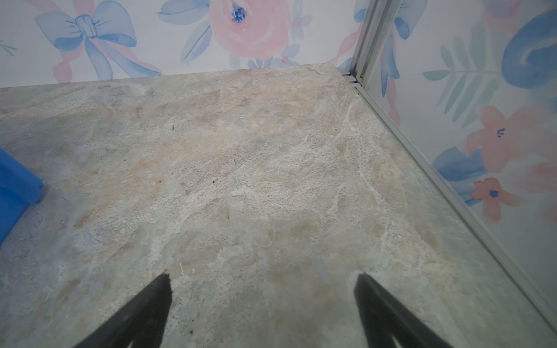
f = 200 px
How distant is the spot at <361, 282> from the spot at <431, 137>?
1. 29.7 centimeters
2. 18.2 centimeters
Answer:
1
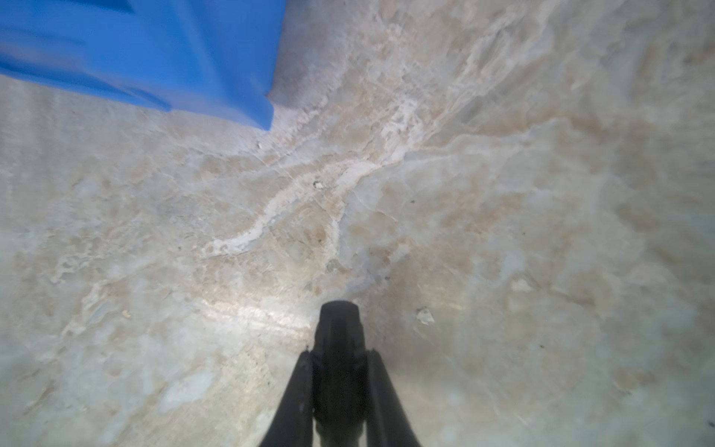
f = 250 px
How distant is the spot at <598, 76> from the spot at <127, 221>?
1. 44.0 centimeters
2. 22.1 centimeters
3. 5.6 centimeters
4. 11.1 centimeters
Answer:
2
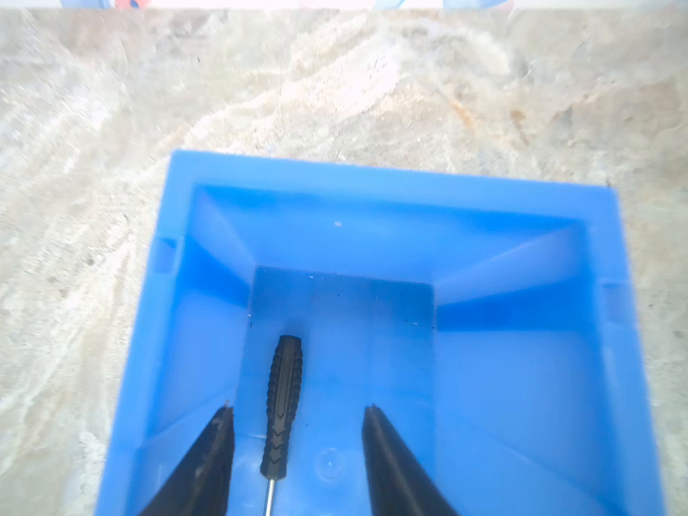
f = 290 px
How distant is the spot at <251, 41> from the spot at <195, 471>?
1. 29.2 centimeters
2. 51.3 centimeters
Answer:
1
